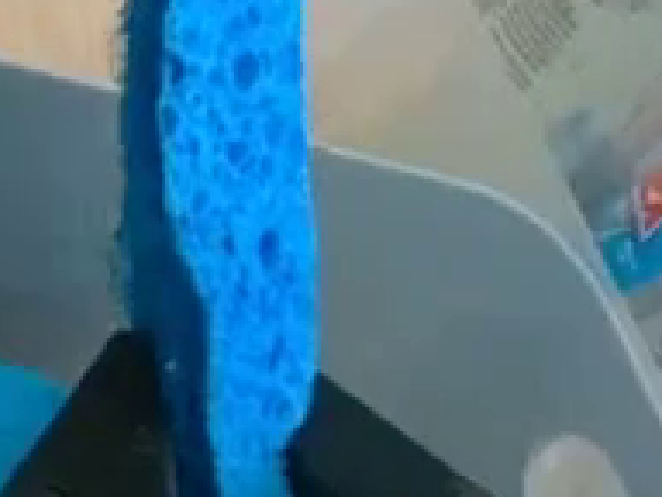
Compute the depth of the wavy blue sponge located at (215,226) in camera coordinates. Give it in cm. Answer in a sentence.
Looking through the camera, the wavy blue sponge located at (215,226) is about 9.0 centimetres away.
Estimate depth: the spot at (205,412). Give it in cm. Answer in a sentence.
Looking through the camera, the spot at (205,412) is about 8.4 centimetres away.
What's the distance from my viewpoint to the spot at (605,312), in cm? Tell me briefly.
The spot at (605,312) is at a depth of 21.9 centimetres.
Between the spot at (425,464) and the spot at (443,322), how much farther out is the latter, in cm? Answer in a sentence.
The distance from the camera to the spot at (443,322) exceeds that to the spot at (425,464) by 13.9 centimetres.
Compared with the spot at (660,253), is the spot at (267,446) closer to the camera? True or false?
true
